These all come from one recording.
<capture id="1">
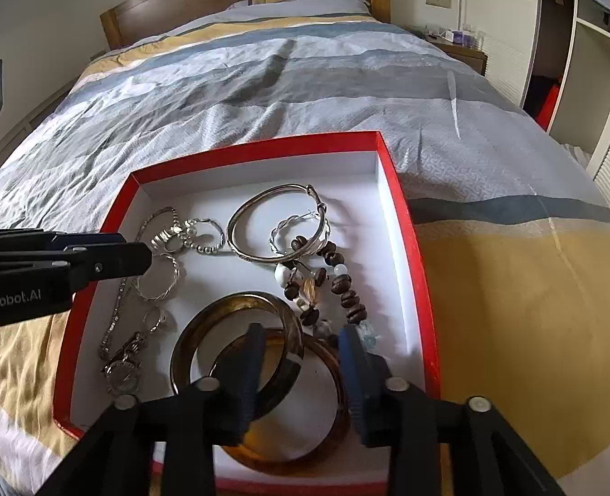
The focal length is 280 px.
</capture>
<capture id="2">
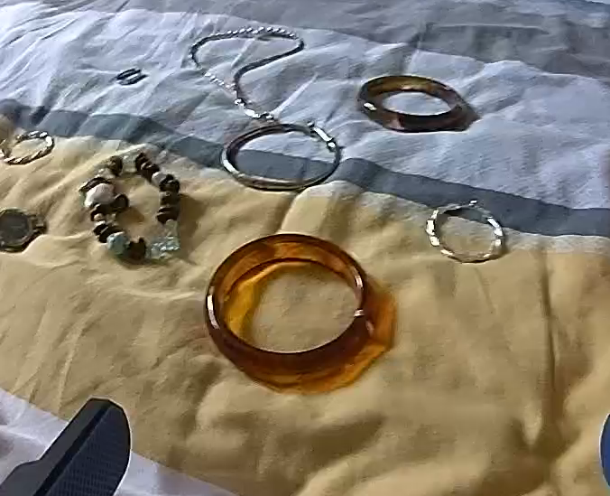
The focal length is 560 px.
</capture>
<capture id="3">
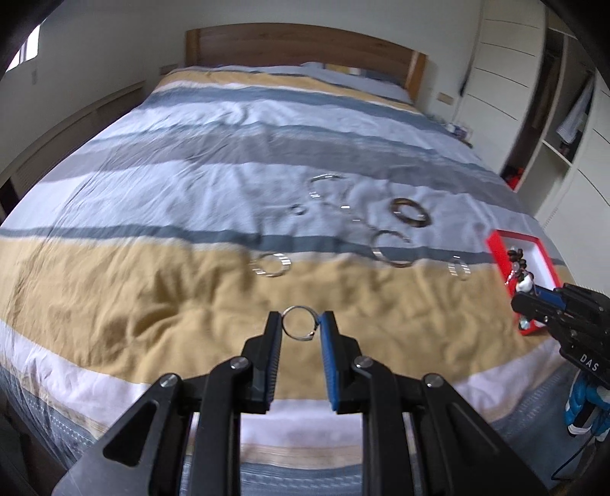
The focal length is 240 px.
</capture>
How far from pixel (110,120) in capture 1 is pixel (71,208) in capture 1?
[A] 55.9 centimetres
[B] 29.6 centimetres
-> B
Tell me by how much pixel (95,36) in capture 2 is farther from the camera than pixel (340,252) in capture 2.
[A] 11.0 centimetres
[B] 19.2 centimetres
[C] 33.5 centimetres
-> B
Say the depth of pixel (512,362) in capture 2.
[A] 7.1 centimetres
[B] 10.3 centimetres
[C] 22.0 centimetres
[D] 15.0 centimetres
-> C
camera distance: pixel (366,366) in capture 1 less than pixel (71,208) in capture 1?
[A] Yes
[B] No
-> A
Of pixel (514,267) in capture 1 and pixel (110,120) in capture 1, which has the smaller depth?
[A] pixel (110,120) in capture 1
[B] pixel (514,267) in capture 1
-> B
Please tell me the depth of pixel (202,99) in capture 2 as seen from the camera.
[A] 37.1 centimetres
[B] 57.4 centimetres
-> A
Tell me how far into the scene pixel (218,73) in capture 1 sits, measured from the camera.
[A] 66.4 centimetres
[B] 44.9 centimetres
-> B
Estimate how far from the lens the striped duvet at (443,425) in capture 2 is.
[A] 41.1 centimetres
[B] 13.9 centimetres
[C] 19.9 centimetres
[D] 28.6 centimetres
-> C
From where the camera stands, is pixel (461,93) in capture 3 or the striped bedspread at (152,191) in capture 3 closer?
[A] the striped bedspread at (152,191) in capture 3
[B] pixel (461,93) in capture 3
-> A
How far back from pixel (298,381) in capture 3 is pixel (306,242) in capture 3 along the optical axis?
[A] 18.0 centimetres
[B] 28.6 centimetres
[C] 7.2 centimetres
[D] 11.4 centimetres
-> D
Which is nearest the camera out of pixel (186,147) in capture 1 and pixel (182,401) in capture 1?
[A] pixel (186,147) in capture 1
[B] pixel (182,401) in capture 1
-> B
